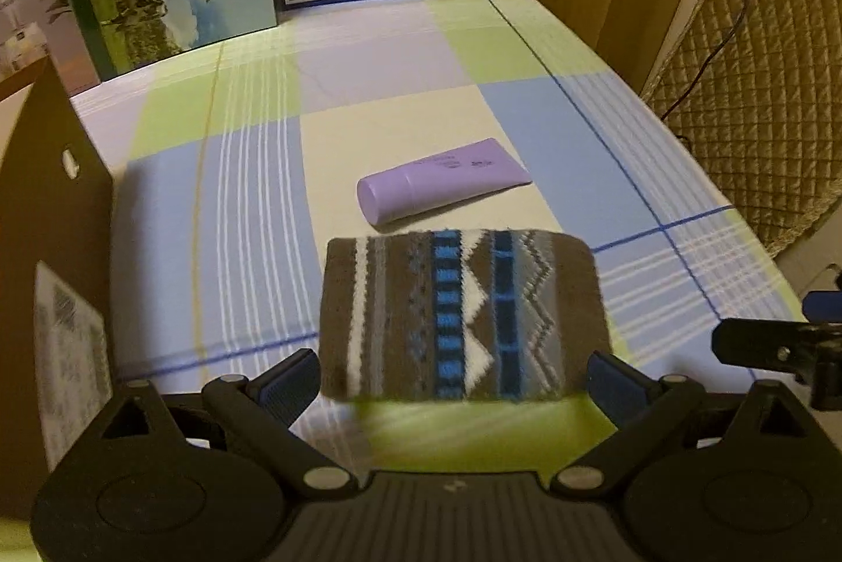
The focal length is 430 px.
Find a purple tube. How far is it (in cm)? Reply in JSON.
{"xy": [440, 180], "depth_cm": 24.8}
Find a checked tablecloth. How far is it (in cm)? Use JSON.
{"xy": [244, 204], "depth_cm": 24.9}
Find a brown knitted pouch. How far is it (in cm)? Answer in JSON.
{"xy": [462, 316], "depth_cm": 20.2}
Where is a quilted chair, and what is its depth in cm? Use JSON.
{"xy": [780, 100], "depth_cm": 52.5}
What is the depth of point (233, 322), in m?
0.207
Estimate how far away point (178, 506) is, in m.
0.045
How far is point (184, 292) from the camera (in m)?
0.211
